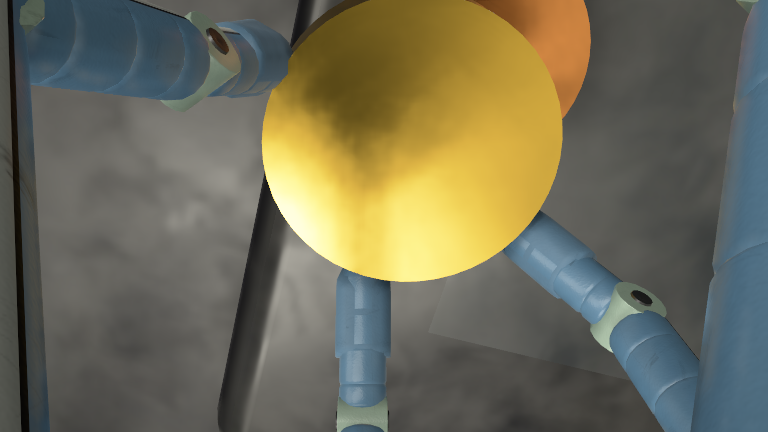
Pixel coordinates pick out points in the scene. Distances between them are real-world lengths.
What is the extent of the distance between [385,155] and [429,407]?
0.158 meters

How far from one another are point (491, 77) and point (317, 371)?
0.165 metres

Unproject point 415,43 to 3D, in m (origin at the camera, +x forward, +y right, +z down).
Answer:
(0.147, 0.007, -0.038)

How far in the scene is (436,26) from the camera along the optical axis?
146 millimetres

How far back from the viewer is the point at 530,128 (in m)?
0.157

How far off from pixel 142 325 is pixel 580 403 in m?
0.197

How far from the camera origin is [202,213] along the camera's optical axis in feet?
0.935

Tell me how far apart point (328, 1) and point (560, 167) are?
9.5 centimetres

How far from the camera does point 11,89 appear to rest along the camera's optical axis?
0.062m

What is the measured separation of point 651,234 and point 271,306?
14.4 centimetres

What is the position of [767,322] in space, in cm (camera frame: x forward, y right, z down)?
(4.6, 2.6, 0.7)

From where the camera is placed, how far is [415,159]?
15.8 centimetres

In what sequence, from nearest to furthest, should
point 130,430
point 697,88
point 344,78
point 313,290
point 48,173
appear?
1. point 344,78
2. point 697,88
3. point 313,290
4. point 48,173
5. point 130,430

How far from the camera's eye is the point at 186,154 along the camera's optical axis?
0.273 meters

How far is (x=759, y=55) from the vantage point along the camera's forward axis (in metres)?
0.061

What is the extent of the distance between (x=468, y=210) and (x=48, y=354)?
9.77 inches

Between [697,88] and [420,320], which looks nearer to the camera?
[697,88]

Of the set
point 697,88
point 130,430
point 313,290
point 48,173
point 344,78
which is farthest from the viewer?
point 130,430

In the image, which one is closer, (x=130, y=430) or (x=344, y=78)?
(x=344, y=78)

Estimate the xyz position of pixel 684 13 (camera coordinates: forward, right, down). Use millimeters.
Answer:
(209, 93, -62)

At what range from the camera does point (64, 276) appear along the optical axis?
0.302 meters

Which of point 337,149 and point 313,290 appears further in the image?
point 313,290

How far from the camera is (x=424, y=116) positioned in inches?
6.07
